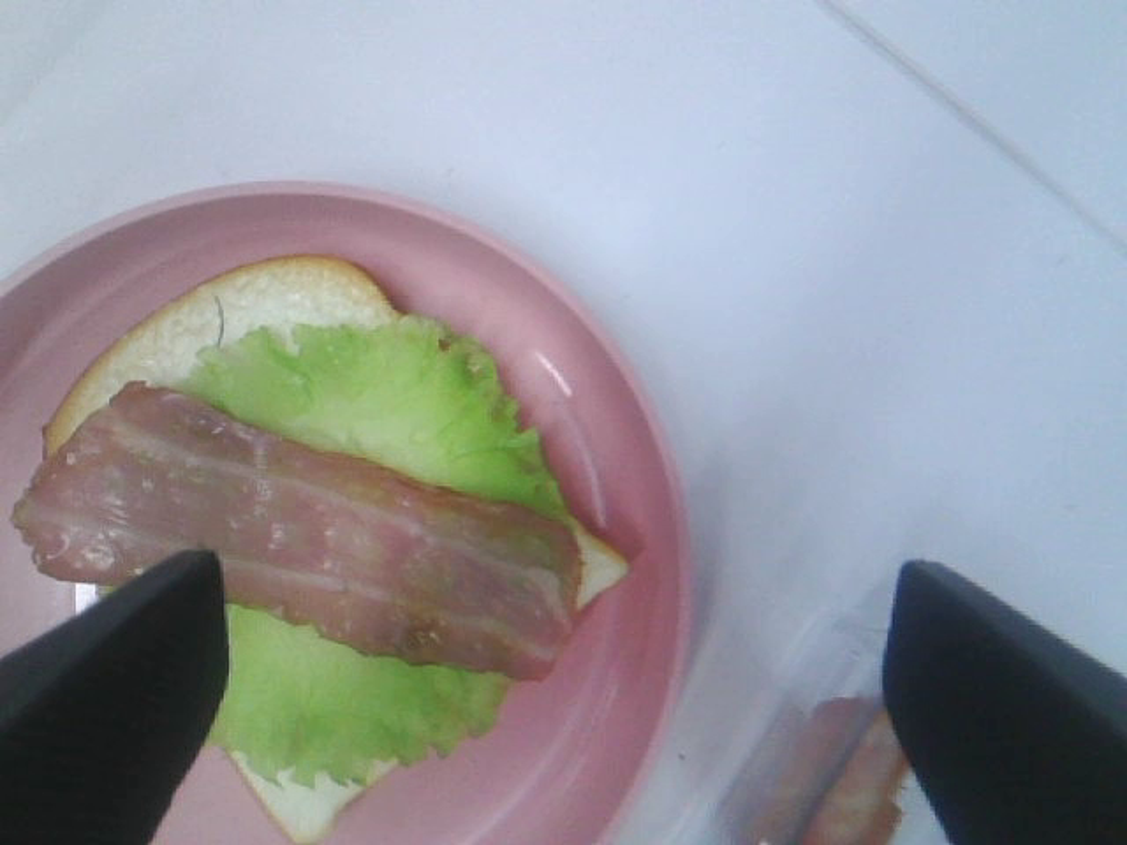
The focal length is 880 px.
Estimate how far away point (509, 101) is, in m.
0.270
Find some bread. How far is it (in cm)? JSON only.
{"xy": [287, 291], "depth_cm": 23.1}
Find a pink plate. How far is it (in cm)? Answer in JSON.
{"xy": [553, 775], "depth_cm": 24.4}
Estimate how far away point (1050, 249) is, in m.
0.298
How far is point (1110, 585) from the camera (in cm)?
29.2
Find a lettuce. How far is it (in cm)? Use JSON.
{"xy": [405, 395], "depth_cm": 23.1}
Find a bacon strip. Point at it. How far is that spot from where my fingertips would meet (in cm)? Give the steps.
Where the fingertips would meet: pixel (565, 618), depth ≈ 12.0 cm
Bacon strip: pixel (419, 573), depth ≈ 22.0 cm
Ahead = object depth - fingertip depth = 22.0 - 12.0 = 10.0 cm
Right of the fingertips ≈ -3.6 cm
Down from the fingertips ≈ 1.4 cm
Total distance = √(ahead² + right² + down²) = √(10.0² + (-3.6)² + 1.4²) = 10.7 cm
